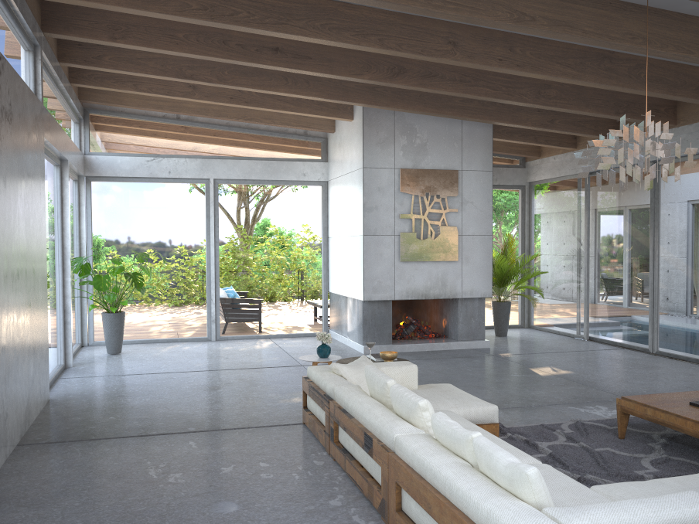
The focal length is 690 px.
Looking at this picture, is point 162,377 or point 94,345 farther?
point 94,345

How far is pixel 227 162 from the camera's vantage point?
37.3 ft

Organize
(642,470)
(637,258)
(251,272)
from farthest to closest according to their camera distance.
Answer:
(251,272) → (637,258) → (642,470)

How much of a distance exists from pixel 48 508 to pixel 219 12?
4438 mm

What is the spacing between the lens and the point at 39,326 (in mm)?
6537

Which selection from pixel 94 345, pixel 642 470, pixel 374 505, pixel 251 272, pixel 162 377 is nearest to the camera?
pixel 374 505

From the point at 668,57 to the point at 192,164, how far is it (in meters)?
7.34

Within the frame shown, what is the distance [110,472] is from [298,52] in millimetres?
4966

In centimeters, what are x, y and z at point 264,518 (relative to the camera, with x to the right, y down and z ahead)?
(-49, 147, 392)

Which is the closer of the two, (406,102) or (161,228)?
(406,102)

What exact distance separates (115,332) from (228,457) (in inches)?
214

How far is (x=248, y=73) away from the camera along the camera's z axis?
875 cm

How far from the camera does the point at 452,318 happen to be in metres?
10.6

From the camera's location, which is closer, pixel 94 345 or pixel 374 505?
pixel 374 505

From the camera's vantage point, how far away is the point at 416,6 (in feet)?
18.4

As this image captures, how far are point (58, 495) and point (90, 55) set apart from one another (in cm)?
572

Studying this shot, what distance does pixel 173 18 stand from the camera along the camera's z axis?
6322 mm

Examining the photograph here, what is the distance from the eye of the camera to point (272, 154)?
11624mm

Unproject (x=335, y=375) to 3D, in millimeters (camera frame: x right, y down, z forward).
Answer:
(-116, 914, 5518)

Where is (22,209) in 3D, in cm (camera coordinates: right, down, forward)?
(-275, -44, 578)

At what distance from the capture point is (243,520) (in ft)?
12.7

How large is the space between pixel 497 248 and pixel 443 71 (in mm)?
5278

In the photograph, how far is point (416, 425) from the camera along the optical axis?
3.99m
